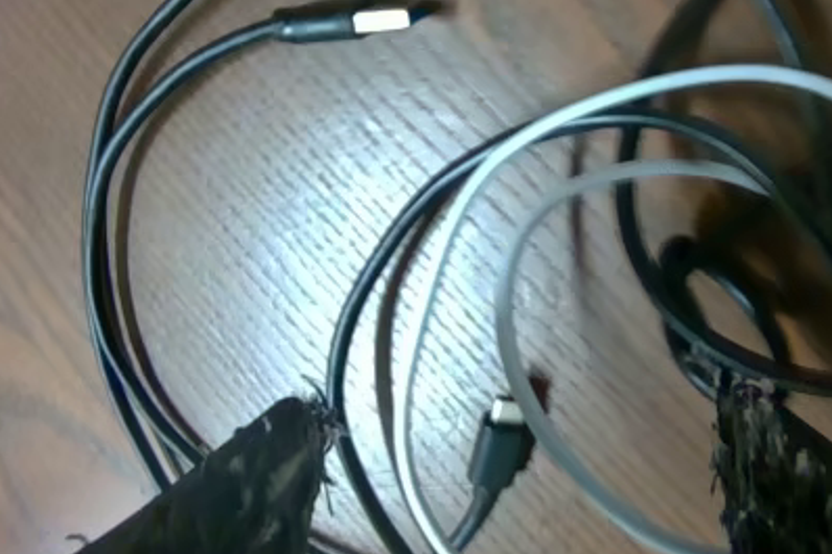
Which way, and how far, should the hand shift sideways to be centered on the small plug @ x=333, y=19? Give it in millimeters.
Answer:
39 millimeters to the left.
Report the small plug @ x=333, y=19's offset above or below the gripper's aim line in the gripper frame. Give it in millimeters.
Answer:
47 millimeters up.
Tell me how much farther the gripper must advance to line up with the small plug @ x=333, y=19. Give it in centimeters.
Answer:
Approx. 8.6 centimeters.
